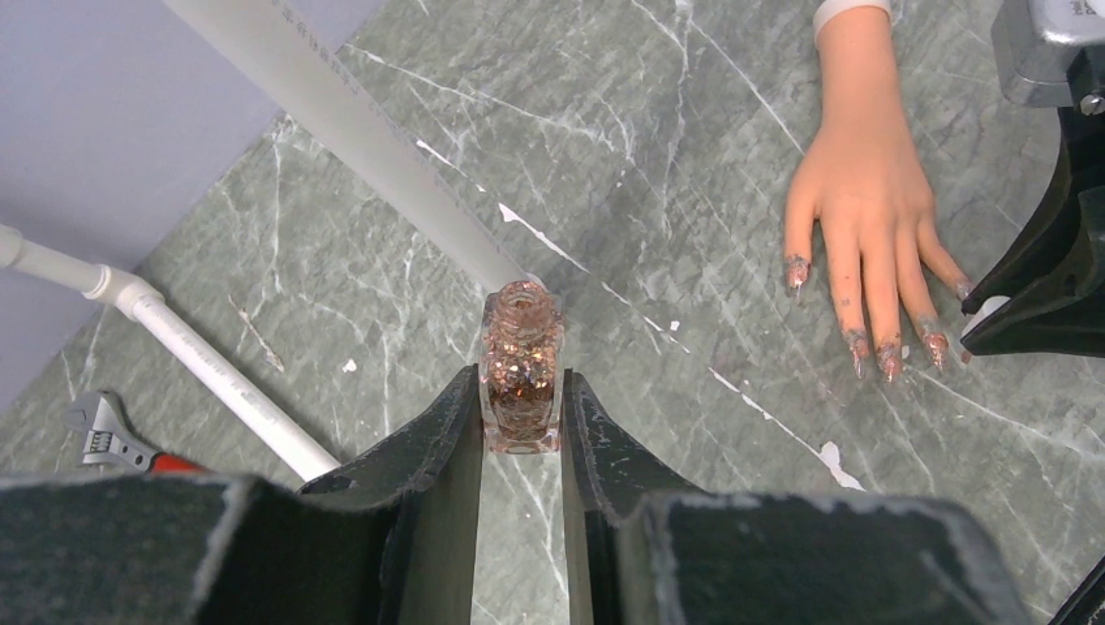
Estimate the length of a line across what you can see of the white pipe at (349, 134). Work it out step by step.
Actual span ≈ 2.4 cm
Edge pixels: (333, 153), (377, 104)
Span in the image = sqrt((377 - 333)^2 + (153 - 104)^2) = 66 px
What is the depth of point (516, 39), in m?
0.509
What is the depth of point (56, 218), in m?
0.488
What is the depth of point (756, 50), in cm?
43.9
